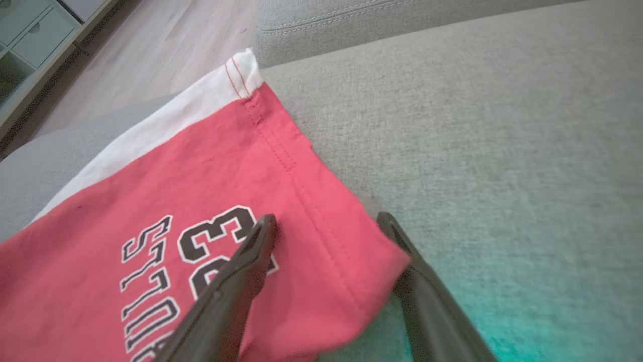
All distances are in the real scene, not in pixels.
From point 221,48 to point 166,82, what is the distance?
291mm

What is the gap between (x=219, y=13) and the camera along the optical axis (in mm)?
1179

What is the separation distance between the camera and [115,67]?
4.462ft

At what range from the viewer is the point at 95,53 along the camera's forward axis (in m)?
1.628

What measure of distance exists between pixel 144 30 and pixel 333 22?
1.807 metres

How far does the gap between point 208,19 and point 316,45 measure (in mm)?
1267

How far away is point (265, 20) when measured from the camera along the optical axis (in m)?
0.320

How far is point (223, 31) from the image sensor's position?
1.077 metres

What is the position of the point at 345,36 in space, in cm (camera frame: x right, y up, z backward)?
(2.7, 19.3, -28.7)

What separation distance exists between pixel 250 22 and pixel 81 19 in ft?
4.558

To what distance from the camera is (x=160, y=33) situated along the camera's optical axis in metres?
1.338

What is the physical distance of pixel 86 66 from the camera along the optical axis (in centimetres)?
157.2

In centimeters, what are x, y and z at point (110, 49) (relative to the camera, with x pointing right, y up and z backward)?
(-137.9, 99.4, -154.5)

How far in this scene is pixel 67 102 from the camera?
140.5 centimetres

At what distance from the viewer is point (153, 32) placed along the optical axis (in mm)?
1388

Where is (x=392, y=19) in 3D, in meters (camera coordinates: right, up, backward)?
(0.077, 0.199, -0.266)
